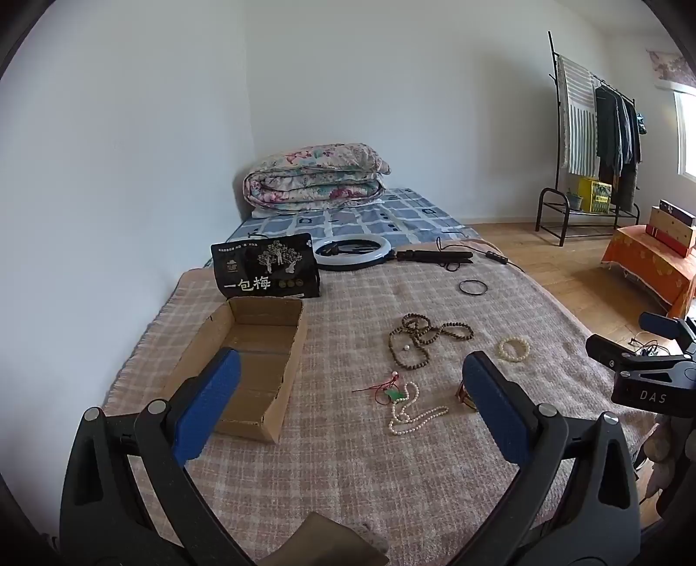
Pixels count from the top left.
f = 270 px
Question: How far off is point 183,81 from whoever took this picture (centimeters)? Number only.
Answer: 62.2

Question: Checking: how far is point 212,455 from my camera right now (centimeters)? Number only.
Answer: 26.4

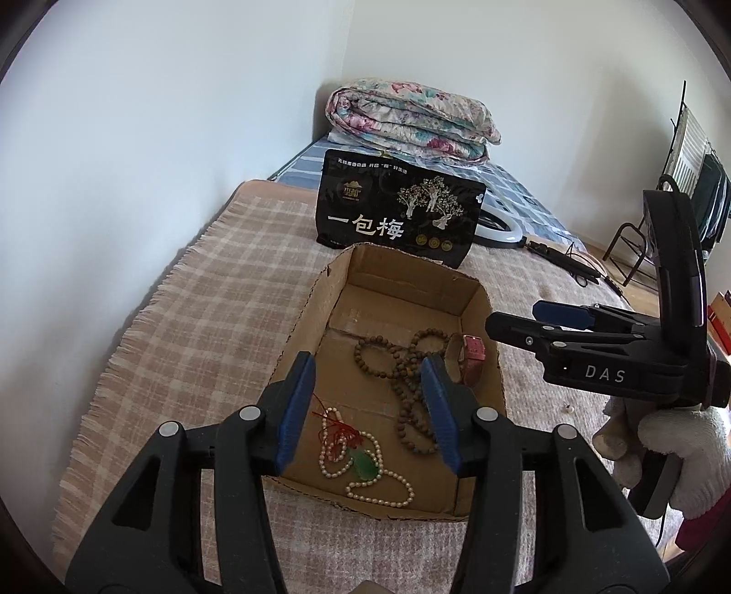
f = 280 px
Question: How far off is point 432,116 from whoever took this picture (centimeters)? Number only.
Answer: 97.4

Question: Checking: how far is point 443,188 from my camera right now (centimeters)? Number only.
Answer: 36.9

